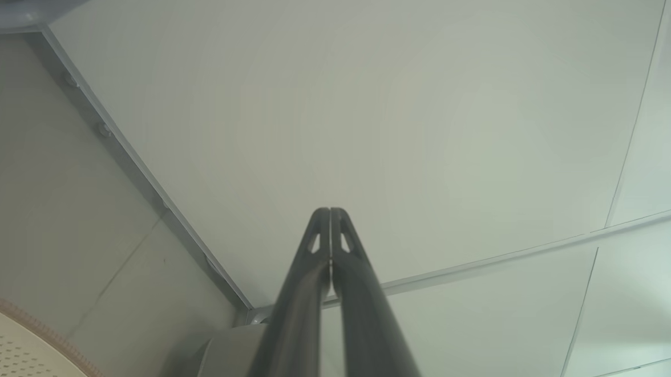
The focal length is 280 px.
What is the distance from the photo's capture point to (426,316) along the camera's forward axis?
3.315 feet

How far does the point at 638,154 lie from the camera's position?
0.685m

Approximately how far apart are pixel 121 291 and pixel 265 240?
0.346 metres

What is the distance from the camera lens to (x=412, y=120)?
2.047ft

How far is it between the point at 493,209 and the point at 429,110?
0.363 metres

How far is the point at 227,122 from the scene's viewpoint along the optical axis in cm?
60.3

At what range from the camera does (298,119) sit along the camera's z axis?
0.609 m

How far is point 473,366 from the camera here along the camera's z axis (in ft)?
3.924

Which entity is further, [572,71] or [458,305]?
[458,305]

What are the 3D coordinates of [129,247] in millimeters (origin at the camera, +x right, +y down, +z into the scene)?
(-478, 136, 629)

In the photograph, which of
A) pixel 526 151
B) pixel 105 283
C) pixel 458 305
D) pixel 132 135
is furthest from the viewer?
pixel 458 305

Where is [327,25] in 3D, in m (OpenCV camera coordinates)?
(-0.014, -0.301, 0.518)

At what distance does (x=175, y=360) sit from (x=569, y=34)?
44.96 inches

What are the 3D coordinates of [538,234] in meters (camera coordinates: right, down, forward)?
(0.616, 0.140, 0.828)

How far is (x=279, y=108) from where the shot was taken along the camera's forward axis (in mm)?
595

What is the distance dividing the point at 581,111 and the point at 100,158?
1111 millimetres

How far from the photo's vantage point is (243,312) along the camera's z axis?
1.020 metres

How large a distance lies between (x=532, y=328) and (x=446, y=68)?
109.1 centimetres

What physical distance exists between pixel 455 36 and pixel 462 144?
0.237 meters

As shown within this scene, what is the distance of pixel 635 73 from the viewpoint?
0.583 metres

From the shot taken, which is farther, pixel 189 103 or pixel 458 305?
pixel 458 305

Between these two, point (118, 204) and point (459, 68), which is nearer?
point (459, 68)

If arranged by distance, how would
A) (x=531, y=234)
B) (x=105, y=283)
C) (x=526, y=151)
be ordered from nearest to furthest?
(x=105, y=283), (x=526, y=151), (x=531, y=234)
